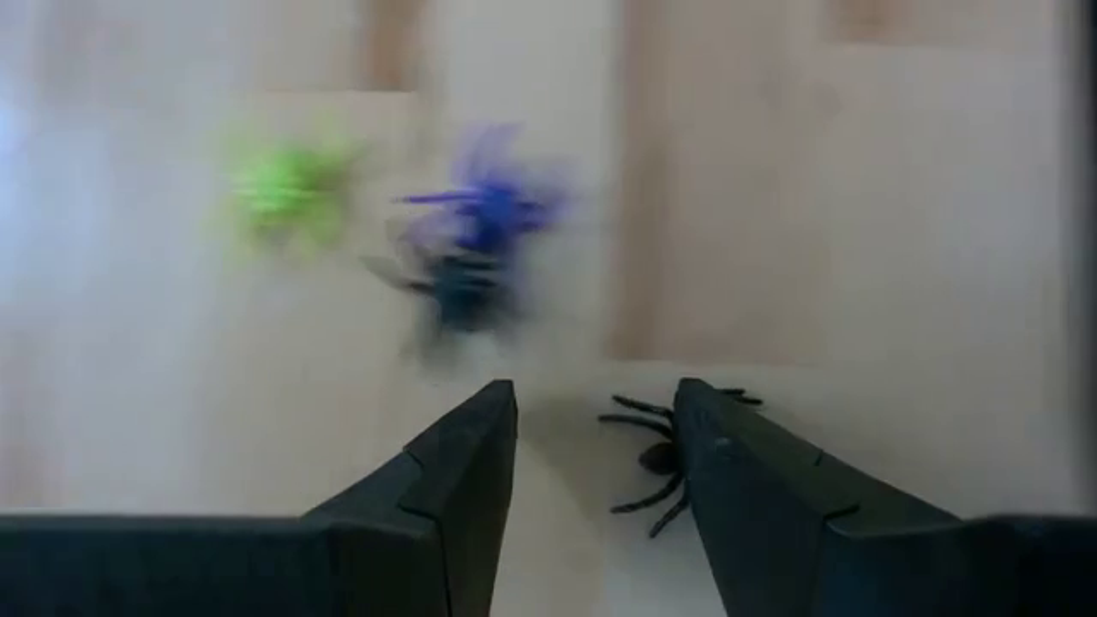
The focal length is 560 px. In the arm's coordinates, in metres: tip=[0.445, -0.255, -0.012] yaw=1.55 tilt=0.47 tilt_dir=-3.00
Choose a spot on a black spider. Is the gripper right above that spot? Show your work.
Black spider: pixel (660, 461)
Going straight down, the gripper lands at: (603, 409)
Offset right in the picture ~ 0.010 m
Offset up in the picture ~ -0.009 m
Picture right, in the arm's axes = (cos(yaw), sin(yaw)) = (cos(1.55), sin(1.55)) = (0.021, 1.000)
Picture up, in the arm's axes = (-sin(yaw), cos(yaw)) = (-1.000, 0.021)
Move = offset right * picture right + offset up * picture up = 0.010 * (0.021, 1.000) + (-0.009) * (-1.000, 0.021) = (0.009, 0.010) m
New position = tip + move = (0.445, -0.255) + (0.009, 0.010) = (0.454, -0.245) m
Distance to move = sqrt(0.009**2 + 0.010**2) = 0.013 m
Lined up (within 0.02 m)? 0.013 < 0.02, so yes
